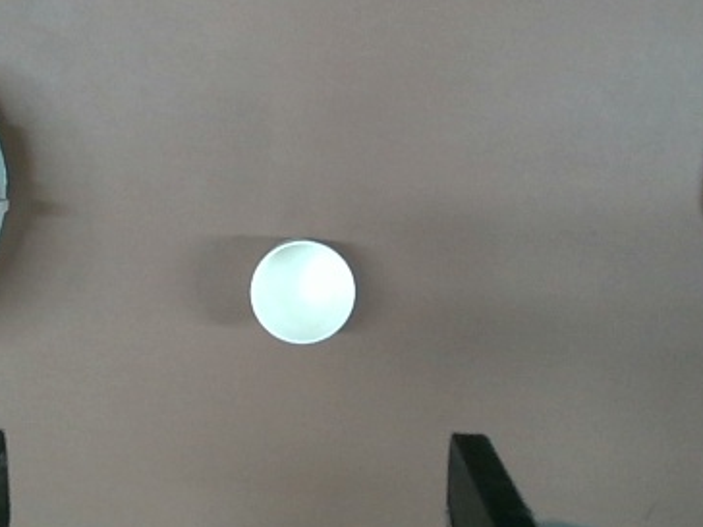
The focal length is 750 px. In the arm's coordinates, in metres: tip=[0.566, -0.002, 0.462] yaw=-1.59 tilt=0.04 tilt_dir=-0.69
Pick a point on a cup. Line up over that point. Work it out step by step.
Cup: pixel (300, 280)
Where the gripper would land: (247, 236)
Offset right in the image ≈ 0.040 m
Offset up in the image ≈ -0.026 m
Image right, in the arm's axes = (cos(yaw), sin(yaw)) = (cos(-1.59), sin(-1.59)) = (-0.019, -1.000)
Image up, in the arm's axes = (-sin(yaw), cos(yaw)) = (1.000, -0.019)
Move = offset right × image right + offset up × image up = 0.040 × (-0.019, -1.000) + (-0.026) × (1.000, -0.019) = (-0.027, -0.040) m
Target = tip + move = (0.566, -0.002) + (-0.027, -0.040) = (0.539, -0.042) m
Distance to move = √((-0.027)² + (-0.040)²) = 0.048 m
Lined up already (within 0.02 m)? 0.048 ≥ 0.02, so no
